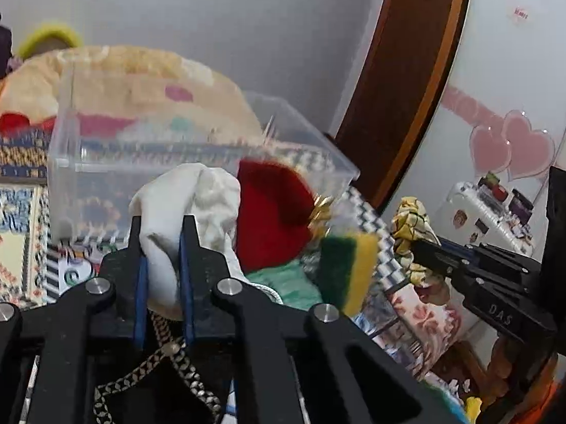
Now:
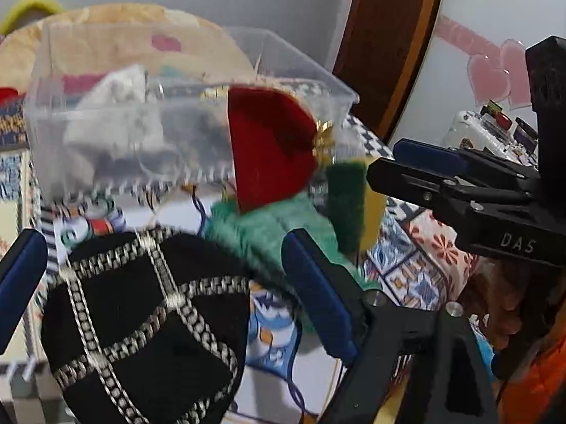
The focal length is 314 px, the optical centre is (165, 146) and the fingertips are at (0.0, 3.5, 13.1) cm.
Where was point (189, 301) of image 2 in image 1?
[183, 350]
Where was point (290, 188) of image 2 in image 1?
[284, 256]
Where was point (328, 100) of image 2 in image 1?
[330, 175]
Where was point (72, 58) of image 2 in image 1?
[86, 95]
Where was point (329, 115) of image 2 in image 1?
[328, 190]
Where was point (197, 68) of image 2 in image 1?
[207, 122]
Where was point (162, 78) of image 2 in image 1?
[174, 132]
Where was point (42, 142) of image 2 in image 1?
[59, 186]
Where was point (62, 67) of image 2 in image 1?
[76, 104]
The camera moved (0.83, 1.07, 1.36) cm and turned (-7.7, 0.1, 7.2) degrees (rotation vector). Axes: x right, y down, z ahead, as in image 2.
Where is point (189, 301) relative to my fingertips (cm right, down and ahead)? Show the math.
Match in image 1: (183, 350)
Lens distortion: too large to triangulate
Depth by eye ≈ 12.6 cm
Right of the camera ≈ 1.1 cm
Down from the camera ≈ 6.8 cm
Offset = (right, down, depth) - fingertips = (1.1, 6.8, 12.6) - (0.0, 3.5, 13.1) = (1.1, 3.3, -0.5) cm
Would the fingertips close on that exact spot? no
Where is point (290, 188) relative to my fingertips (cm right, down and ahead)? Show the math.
Match in image 1: (284, 256)
Lens distortion: too large to triangulate
Depth by eye ≈ 19.9 cm
Right of the camera ≈ 8.4 cm
Down from the camera ≈ 2.8 cm
Offset = (right, down, depth) - fingertips = (8.4, 2.8, 19.9) - (0.0, 3.5, 13.1) = (8.4, -0.7, 6.8) cm
Would the fingertips close on that exact spot? no
